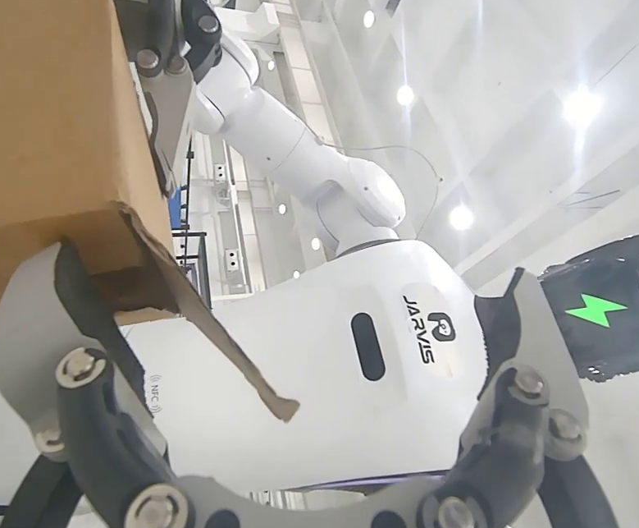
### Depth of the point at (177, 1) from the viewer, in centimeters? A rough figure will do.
15 centimeters or so.

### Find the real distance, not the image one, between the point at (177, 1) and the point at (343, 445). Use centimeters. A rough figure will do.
The distance is about 37 centimeters.

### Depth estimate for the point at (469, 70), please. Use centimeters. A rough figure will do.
Its depth is about 461 centimeters.

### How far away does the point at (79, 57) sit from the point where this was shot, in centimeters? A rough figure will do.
Roughly 10 centimeters from the viewpoint.

